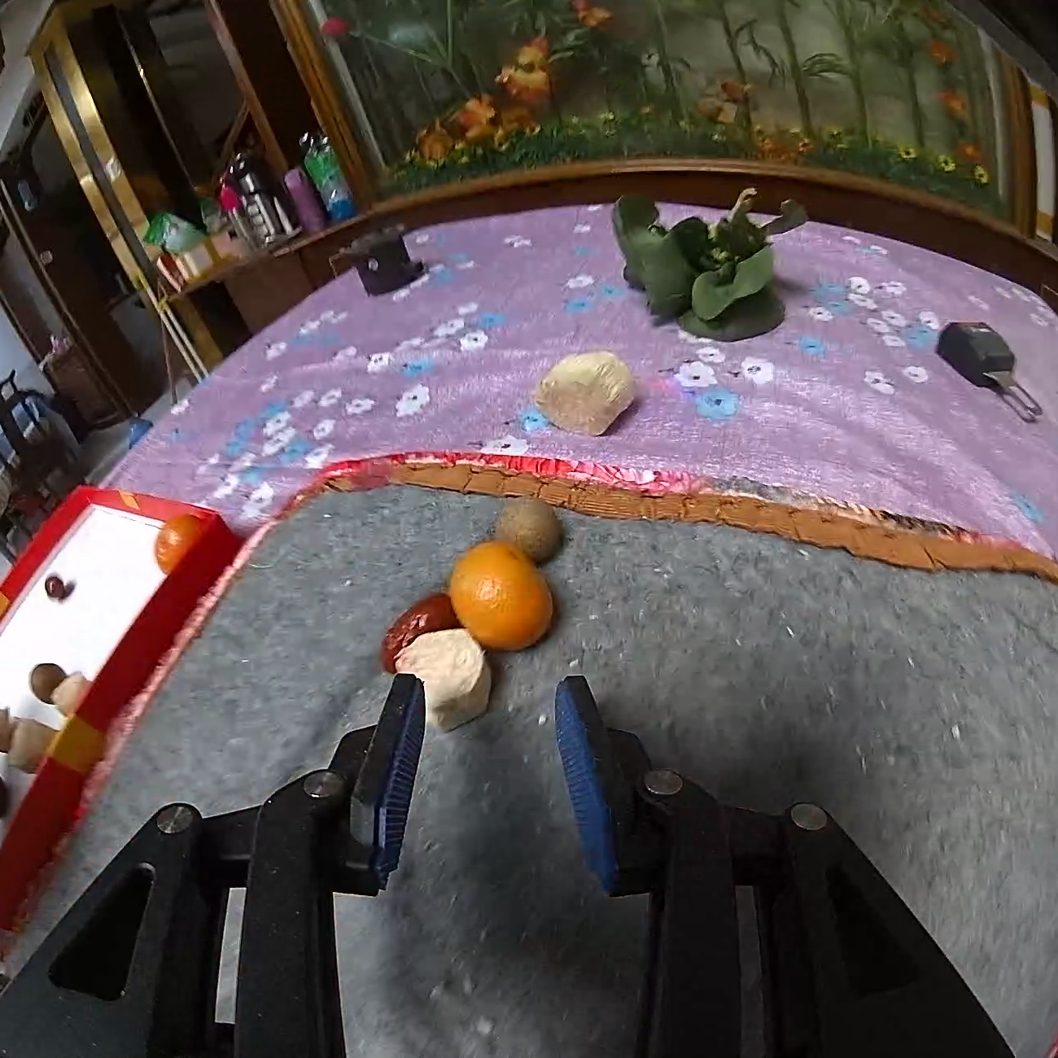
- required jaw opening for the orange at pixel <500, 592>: 3 cm
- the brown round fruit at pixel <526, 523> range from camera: 17 cm
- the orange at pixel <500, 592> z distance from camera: 14 cm
